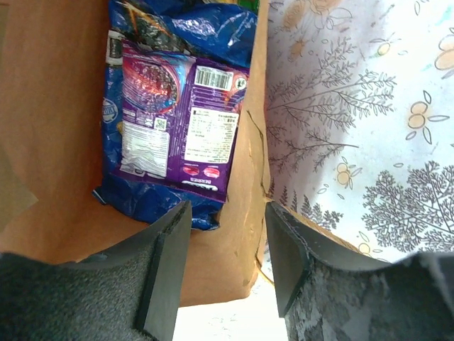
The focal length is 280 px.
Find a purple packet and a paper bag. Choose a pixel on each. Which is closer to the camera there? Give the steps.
Purple packet: at (183, 99), depth ≈ 27.6 cm
Paper bag: at (54, 44), depth ≈ 23.4 cm
Comparison: 23.4 < 27.6
Closer to the camera: paper bag
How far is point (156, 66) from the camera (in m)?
0.27
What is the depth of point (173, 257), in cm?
10.6
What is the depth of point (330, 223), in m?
0.21
